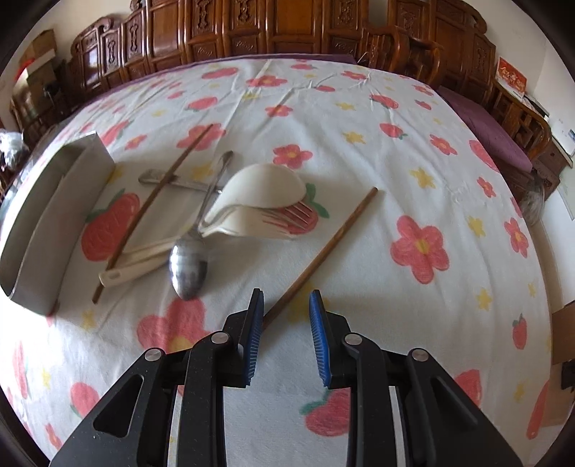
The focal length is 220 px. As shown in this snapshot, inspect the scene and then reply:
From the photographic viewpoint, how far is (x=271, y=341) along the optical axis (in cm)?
11.8

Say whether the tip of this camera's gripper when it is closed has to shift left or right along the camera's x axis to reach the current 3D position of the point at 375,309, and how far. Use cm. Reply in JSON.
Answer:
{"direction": "right", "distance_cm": 5.5}

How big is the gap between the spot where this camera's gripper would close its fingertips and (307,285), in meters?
0.016

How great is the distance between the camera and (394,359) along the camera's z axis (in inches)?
2.71

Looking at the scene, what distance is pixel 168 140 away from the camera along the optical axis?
0.218 meters

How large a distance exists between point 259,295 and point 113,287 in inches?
4.74

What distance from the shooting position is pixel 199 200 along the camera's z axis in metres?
0.169

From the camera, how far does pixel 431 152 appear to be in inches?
8.19

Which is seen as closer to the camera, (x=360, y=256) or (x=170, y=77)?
(x=360, y=256)

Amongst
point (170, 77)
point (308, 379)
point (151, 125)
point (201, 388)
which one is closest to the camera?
point (201, 388)

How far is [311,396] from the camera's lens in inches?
4.00

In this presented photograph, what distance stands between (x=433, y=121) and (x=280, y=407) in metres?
0.399

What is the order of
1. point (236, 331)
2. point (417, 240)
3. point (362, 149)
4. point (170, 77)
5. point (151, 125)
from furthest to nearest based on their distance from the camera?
point (170, 77), point (151, 125), point (362, 149), point (417, 240), point (236, 331)

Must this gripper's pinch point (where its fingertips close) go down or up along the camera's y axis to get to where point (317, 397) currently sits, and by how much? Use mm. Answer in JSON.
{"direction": "down", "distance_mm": 50}

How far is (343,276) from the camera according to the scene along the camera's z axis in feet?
0.451

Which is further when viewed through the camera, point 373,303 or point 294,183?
point 294,183

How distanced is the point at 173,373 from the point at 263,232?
3.84 inches

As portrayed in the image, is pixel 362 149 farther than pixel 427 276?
Yes

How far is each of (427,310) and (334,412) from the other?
8.9 centimetres

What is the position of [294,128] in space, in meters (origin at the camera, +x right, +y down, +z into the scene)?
(0.009, -0.123, 0.217)

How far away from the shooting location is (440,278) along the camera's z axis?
0.439ft

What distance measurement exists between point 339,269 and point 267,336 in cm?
6.2

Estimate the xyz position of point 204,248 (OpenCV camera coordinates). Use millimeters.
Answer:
(-52, 4, 135)

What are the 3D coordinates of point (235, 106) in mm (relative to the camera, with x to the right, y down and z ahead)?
(-67, -180, 249)

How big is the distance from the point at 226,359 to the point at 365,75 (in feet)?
1.644

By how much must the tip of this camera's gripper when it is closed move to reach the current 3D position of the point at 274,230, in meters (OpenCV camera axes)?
(-0.009, -0.044, 0.016)

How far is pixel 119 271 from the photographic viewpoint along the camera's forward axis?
127 millimetres
